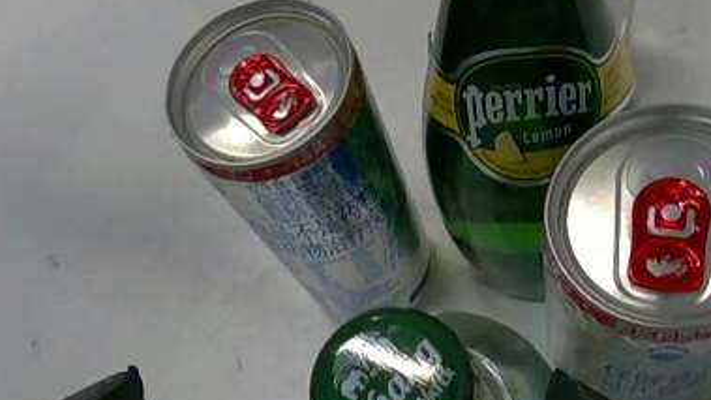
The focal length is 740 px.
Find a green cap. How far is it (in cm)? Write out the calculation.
Pixel: (400, 393)
Endpoints: (310, 389), (473, 389)
Size in the image = 473 - 310 = 163 px
Physical size ≈ 2.6 cm
Depth = focal length * physical size / size in the image = 740 * 2.6 / 163 = 11.8 cm
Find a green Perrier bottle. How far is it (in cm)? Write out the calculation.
Pixel: (513, 83)
Endpoints: (429, 75), (633, 81)
Size in the image = sqrt((633 - 429)^2 + (81 - 75)^2) = 204 px
Physical size ≈ 5.2 cm
Depth = focal length * physical size / size in the image = 740 * 5.2 / 204 = 18.9 cm
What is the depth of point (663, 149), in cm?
15.5
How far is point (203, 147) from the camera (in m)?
0.186
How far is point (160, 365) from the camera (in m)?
0.319
